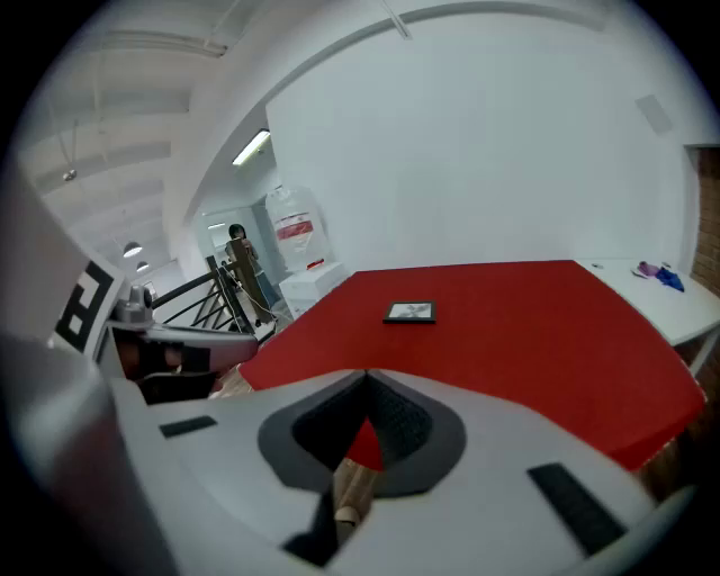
Input: Not the pixel distance, the real one: how far is the spot at (242, 147) from the spot at (266, 279)?
Output: roughly 325.0 cm
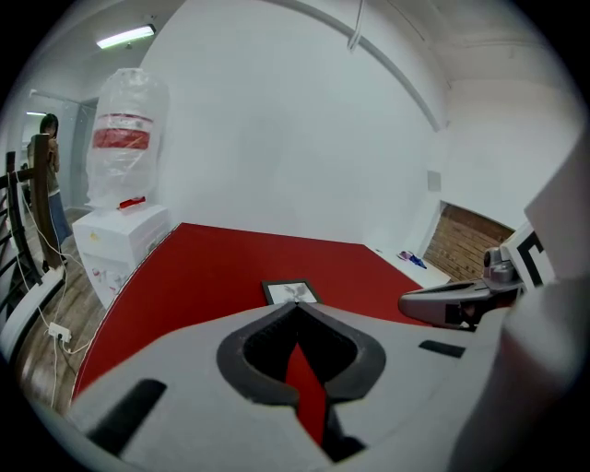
Input: Not the pixel distance, the real one: how far is the spot at (298, 264) from the spot at (317, 243)?
Output: roughly 27.2 cm
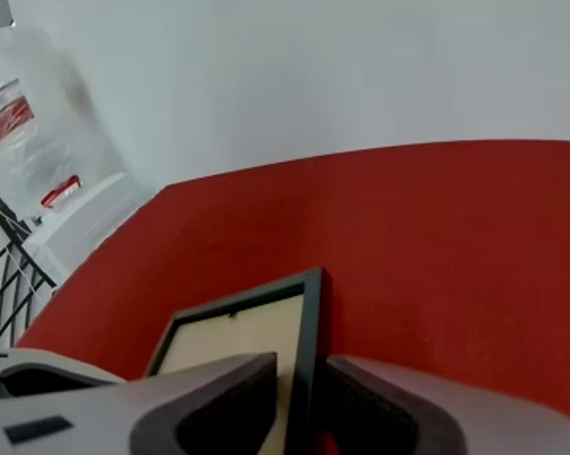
Input: Not the pixel distance, the real one: how far is the spot at (103, 155) from the spot at (259, 265)?
Output: roughly 60.5 cm
